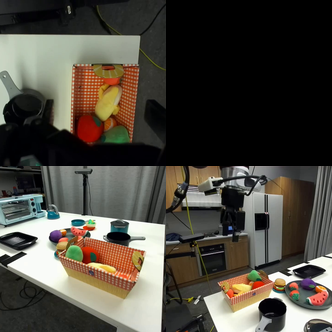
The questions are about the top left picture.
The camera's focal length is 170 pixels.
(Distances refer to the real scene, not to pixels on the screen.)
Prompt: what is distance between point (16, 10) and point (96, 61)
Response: about 0.9 feet

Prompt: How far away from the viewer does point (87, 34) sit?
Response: about 4.1 feet

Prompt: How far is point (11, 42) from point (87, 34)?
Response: about 2.8 feet

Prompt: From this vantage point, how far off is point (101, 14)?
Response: about 4.1 feet

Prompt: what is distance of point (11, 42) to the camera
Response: about 1.5 feet

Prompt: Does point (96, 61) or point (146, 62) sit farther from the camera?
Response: point (146, 62)

